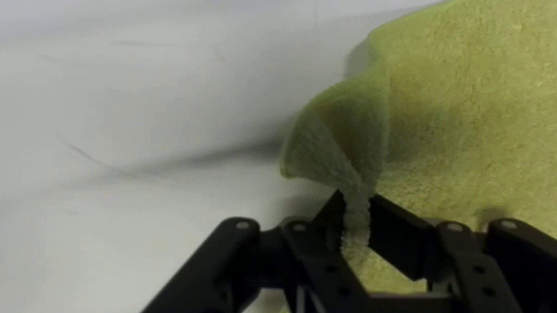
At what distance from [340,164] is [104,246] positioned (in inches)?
5.22

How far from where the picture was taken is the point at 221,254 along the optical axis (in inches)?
4.23

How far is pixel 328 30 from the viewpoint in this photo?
18.1 cm

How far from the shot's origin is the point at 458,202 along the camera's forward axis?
0.587 feet

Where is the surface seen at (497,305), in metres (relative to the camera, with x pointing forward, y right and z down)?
(0.081, 0.048, 0.033)

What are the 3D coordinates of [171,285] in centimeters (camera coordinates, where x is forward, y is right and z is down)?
(9.6, -2.7, 3.3)

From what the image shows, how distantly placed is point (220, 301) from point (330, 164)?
8.7cm

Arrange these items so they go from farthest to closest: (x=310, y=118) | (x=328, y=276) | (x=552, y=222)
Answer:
(x=552, y=222)
(x=310, y=118)
(x=328, y=276)

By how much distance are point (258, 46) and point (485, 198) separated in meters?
0.132

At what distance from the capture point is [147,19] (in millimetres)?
180

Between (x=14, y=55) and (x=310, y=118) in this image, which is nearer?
(x=310, y=118)

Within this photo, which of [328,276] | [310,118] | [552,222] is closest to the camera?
[328,276]

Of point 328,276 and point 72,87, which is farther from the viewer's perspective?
point 72,87

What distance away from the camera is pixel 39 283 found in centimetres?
20.4

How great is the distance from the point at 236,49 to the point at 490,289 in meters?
0.145

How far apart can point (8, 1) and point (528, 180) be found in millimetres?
259

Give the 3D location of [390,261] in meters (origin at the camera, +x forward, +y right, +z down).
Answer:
(0.130, 0.039, 0.037)

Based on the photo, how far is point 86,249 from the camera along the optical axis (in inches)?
7.90

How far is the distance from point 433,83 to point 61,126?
18.0 cm

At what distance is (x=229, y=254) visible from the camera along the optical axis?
0.351 ft

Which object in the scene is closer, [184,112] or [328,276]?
[328,276]

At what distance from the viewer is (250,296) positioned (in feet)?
0.319

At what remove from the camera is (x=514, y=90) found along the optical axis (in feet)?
0.562
